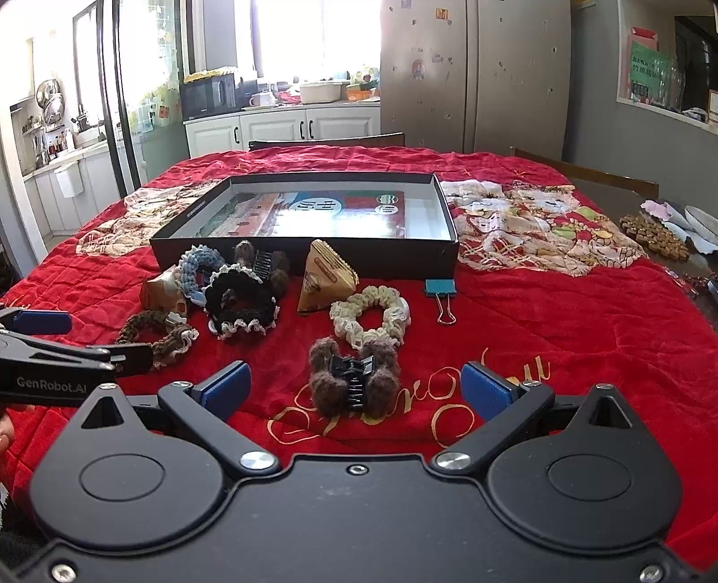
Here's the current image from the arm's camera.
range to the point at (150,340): 0.24 m.
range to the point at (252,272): 0.27 m.
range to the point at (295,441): 0.18 m.
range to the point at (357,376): 0.19 m.
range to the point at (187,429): 0.06 m.
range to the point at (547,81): 1.17 m.
